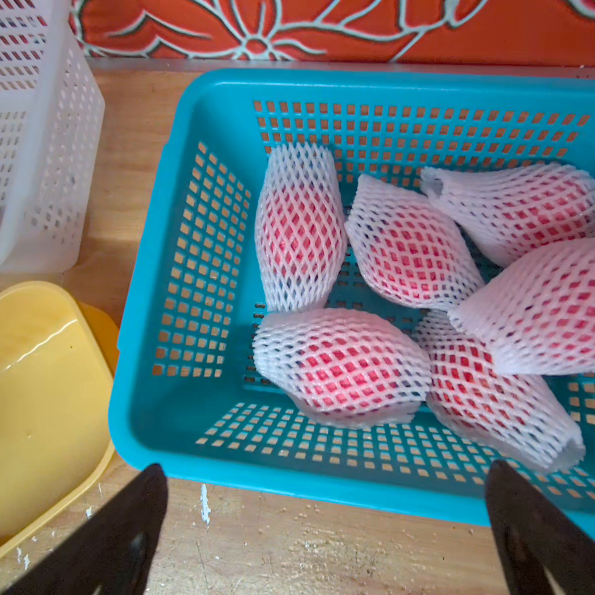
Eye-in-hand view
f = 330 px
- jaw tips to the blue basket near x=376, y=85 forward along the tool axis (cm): 21
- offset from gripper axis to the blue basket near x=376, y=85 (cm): right by 3; up by 10
